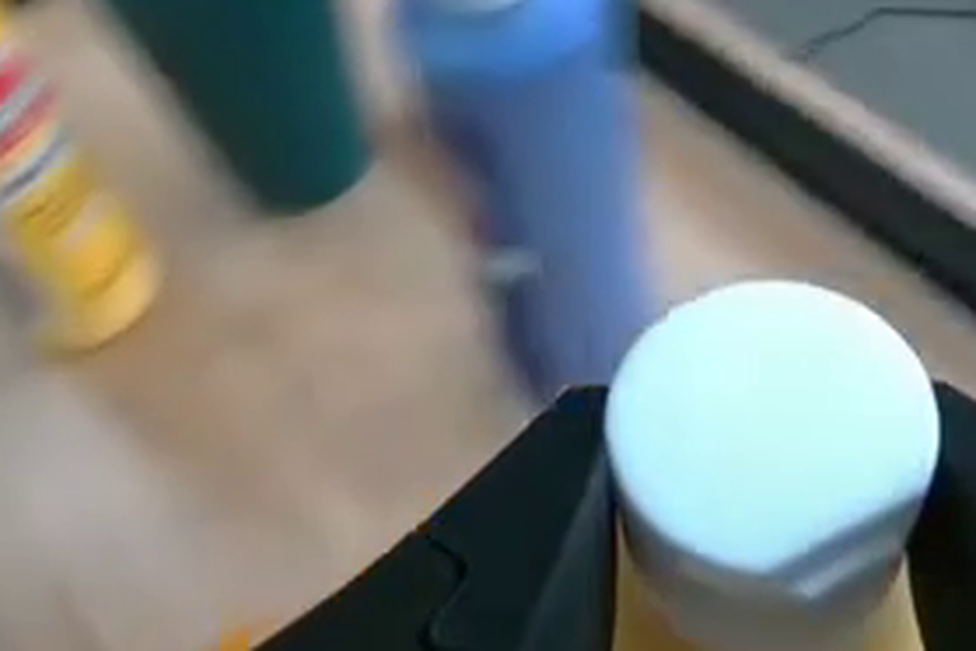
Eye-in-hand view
- To tow the white cap at 774,439 toward the nearer side edge of the picture, do you pull it right?
- Yes.
- If you ran a tape measure from the lens to each object, which of the white cap at 774,439 or the purple paint bottle at 512,8 would give the smaller reading?
- The white cap.
- Would the purple paint bottle at 512,8 need a longer hook than the white cap at 774,439 to pull it in to the camera?
- Yes.
- Which of the purple paint bottle at 512,8 or the white cap at 774,439 does not have the other one to its left, from the camera's view?
- The purple paint bottle.
- Would a line sliding down from the top of the photo reach the white cap at 774,439 before the purple paint bottle at 512,8?
- No.
